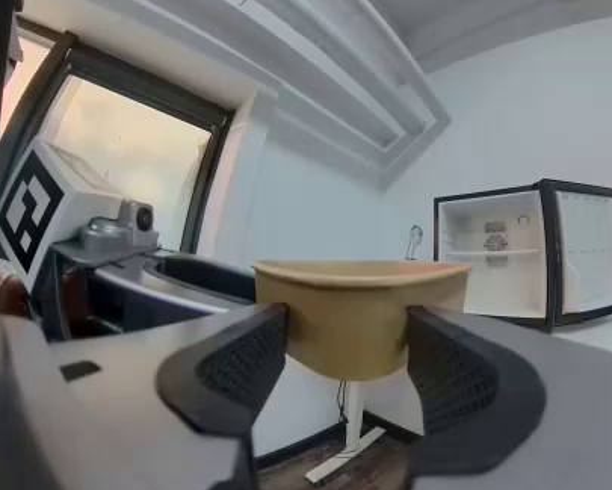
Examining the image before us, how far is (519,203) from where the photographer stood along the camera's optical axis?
61.6 centimetres

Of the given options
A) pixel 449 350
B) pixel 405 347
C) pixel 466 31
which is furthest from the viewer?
pixel 466 31

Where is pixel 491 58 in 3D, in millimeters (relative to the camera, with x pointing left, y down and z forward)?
(-1144, -1155, 829)

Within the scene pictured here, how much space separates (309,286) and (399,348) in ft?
0.155

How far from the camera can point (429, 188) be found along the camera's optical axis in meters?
1.165

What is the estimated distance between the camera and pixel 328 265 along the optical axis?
16.7cm

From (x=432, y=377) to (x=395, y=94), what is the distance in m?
1.318

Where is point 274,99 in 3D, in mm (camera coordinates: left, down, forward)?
(168, -648, 913)

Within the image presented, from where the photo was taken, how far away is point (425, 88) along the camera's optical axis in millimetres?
892

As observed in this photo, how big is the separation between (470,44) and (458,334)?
6.465 ft

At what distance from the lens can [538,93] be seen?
0.633m

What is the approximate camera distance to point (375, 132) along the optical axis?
4.429 feet

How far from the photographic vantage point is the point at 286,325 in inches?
4.10

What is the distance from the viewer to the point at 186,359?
0.056 m

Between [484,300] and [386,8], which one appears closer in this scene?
[484,300]

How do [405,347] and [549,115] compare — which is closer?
[405,347]

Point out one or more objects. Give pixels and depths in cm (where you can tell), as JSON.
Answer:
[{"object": "mini fridge", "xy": [531, 256]}, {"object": "container", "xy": [351, 309], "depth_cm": 8.6}]

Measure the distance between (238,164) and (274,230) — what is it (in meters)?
0.307
